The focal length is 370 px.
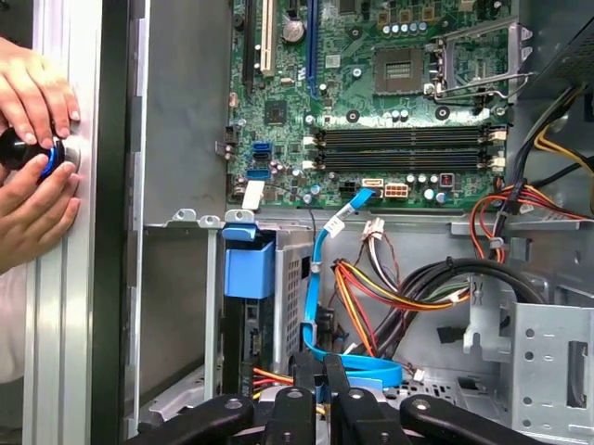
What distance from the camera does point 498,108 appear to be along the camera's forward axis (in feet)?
0.959

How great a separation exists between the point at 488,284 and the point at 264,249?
16.6cm

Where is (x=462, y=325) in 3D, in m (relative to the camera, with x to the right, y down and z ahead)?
(0.142, 0.085, 0.314)

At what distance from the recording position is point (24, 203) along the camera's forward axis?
38.3cm

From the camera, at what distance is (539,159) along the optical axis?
0.294 metres

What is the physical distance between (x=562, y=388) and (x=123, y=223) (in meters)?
0.227

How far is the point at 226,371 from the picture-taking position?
8.13 inches

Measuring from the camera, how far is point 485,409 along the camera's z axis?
27.1 centimetres

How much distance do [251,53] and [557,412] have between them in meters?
0.344

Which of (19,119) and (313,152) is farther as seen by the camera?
(19,119)

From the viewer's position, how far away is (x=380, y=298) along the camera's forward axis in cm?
25.8

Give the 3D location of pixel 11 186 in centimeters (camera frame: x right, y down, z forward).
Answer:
(-29.4, -4.2, 37.3)

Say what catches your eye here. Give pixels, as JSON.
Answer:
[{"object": "light blue flat cable", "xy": [312, 298]}]

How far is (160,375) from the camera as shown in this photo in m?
0.252

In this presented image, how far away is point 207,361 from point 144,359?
56 millimetres

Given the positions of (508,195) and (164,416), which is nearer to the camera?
(164,416)

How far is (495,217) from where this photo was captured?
294 millimetres

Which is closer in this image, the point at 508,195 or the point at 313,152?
the point at 508,195
